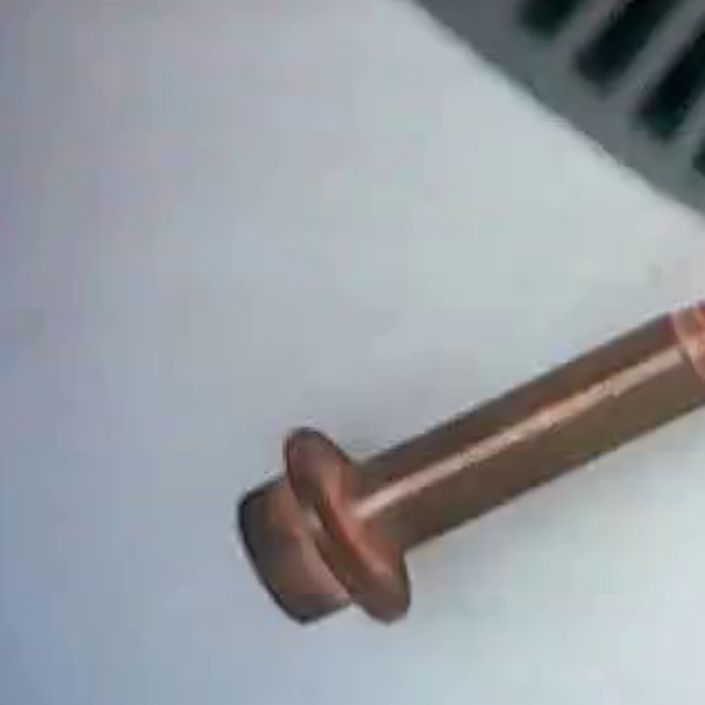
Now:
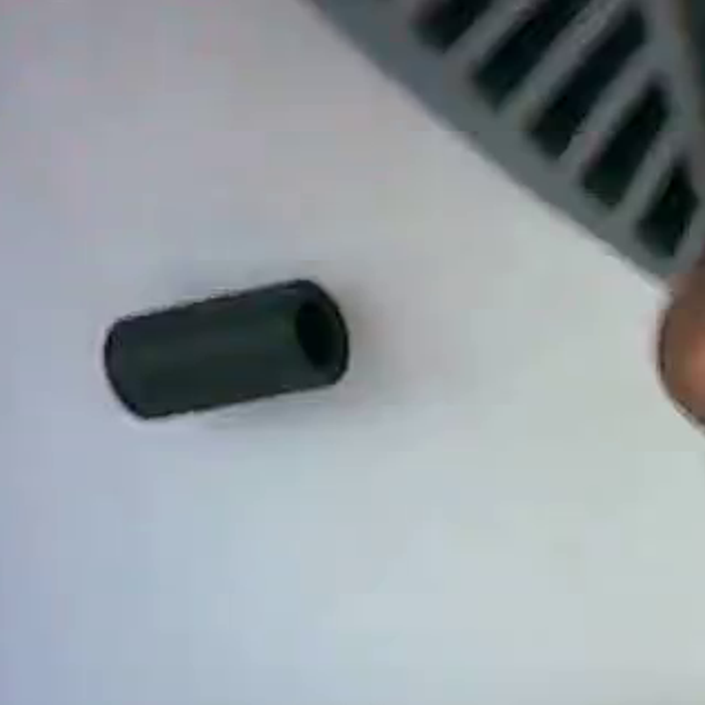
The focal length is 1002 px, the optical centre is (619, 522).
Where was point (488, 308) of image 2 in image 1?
out of view
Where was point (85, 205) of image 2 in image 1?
out of view
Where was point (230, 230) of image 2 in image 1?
out of view
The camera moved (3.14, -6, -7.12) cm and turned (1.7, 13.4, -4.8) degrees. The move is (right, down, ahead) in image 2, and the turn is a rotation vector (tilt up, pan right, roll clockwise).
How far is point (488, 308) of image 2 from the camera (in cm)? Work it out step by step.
Same point in image 1: out of view, so can't triangulate
Depth by eye ~ 26.5 cm
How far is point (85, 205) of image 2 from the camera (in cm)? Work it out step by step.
Same point in image 1: out of view, so can't triangulate
Depth by eye ~ 28.1 cm
